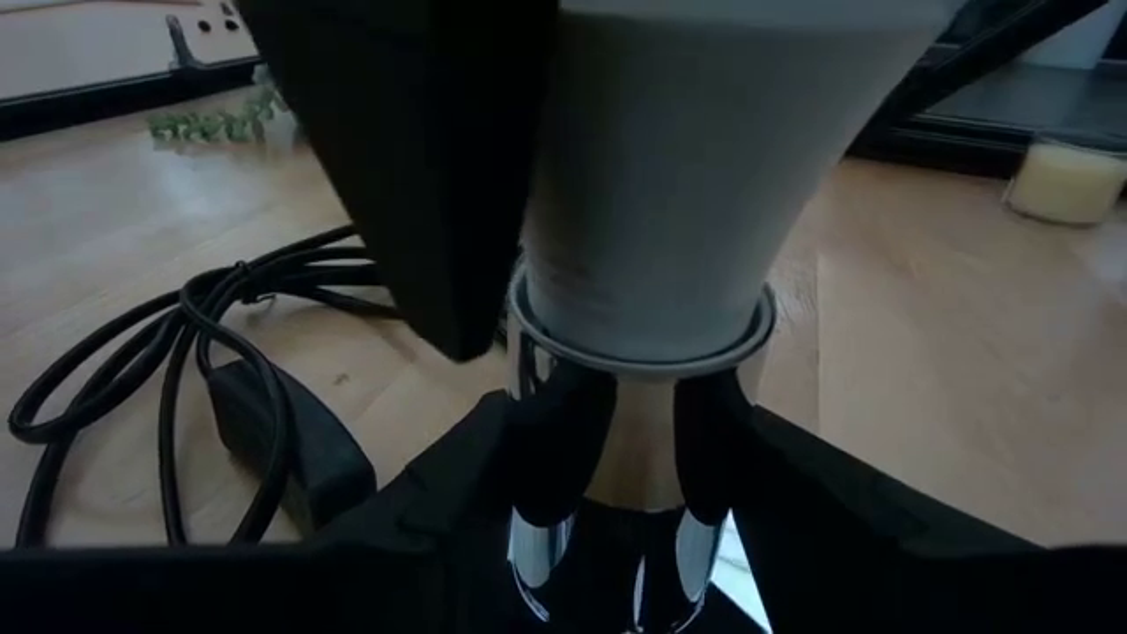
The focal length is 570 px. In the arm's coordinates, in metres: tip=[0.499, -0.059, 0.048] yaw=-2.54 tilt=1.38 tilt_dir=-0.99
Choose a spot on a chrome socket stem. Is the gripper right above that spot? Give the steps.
Chrome socket stem: pixel (627, 439)
Spot straight below the gripper: (589, 576)
Offset right in the image: about -0.004 m
Offset up in the image: about -0.027 m (measured in the arm's xy plane; from this camera angle, the point appears above the landing spot)
Image right, in the arm's axes = (cos(yaw), sin(yaw)) = (cos(-2.54), sin(-2.54)) = (-0.824, -0.566)
Image up, in the arm's axes = (-sin(yaw), cos(yaw)) = (0.566, -0.824)
Move = offset right * image right + offset up * image up = -0.004 * (-0.824, -0.566) + (-0.027) * (0.566, -0.824) = (-0.012, 0.025) m
Target = tip + move = (0.499, -0.059) + (-0.012, 0.025) = (0.487, -0.034) m
Length of the move = sqrt((-0.012)^2 + 0.025^2) = 0.028 m
Lined up (within 0.02 m)? 0.028 >= 0.02, so no
